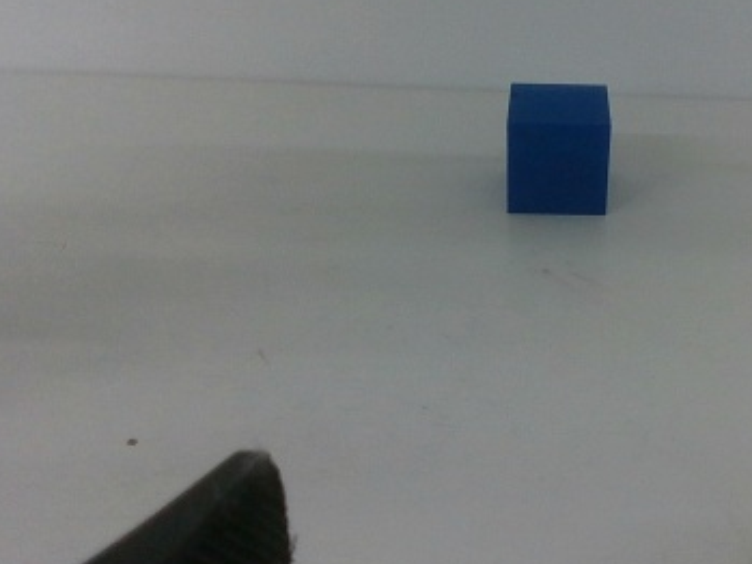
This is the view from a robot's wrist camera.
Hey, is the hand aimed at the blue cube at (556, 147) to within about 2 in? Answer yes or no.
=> Yes.
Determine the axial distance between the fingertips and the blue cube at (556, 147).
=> Roughly 14.3 in.
